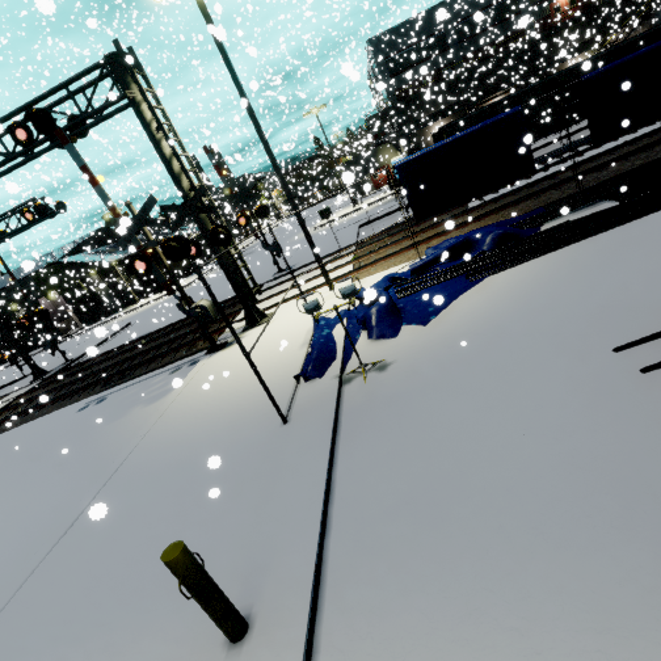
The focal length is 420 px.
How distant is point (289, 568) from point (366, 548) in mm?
842

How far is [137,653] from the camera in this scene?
4.26 m

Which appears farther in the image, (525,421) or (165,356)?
(165,356)

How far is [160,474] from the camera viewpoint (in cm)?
780

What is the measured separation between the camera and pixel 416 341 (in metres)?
8.51

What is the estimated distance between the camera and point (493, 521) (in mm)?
3927

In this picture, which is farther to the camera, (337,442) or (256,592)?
(337,442)

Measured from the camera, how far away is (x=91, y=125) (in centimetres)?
1407

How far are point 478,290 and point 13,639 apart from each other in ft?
32.1

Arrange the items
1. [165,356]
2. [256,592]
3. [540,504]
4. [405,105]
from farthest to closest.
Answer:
[405,105] → [165,356] → [256,592] → [540,504]

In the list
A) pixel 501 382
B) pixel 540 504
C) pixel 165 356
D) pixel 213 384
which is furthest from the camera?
pixel 165 356

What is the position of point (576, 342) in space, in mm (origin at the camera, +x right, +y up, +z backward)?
(3666, -195, -6004)

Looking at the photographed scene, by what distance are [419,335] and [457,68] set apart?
5035cm

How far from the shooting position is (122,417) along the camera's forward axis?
13.1 meters

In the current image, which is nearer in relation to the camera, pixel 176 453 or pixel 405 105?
pixel 176 453

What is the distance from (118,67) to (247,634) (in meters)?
14.8

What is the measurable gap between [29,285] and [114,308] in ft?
29.7

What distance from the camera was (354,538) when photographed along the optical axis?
4.53 metres

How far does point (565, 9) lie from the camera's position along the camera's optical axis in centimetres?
4511

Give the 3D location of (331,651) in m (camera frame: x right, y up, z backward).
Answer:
(0.01, -2.79, -3.51)

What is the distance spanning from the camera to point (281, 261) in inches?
1263

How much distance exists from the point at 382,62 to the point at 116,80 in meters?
43.0

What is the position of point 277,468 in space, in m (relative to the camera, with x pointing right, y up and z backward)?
(-0.78, -2.08, -6.22)
